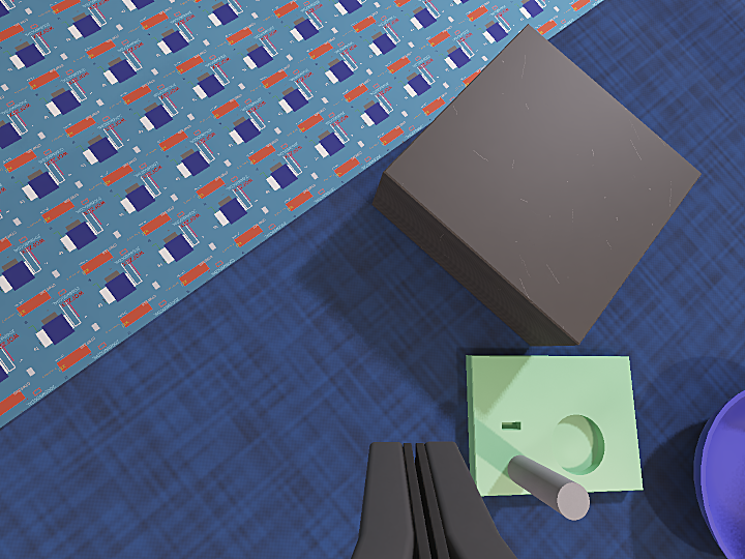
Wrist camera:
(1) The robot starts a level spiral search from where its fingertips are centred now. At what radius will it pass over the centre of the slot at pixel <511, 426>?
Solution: about 4 inches
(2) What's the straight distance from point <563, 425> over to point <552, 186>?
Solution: about 6 inches
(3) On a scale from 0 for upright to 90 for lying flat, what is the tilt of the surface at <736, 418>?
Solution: about 62 deg
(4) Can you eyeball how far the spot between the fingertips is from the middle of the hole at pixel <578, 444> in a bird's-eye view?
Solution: about 6 inches
